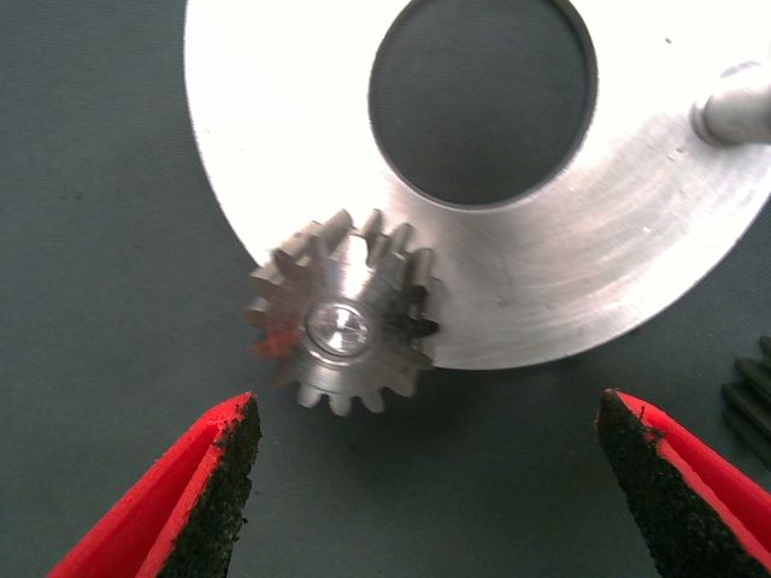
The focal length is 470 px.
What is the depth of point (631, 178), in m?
0.106
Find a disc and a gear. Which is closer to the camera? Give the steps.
Disc: at (552, 271), depth: about 11.5 cm
Gear: at (339, 307), depth: about 9.5 cm
Compare the depths: 9.5 < 11.5
Closer to the camera: gear
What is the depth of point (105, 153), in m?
0.123
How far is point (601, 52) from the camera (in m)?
0.098
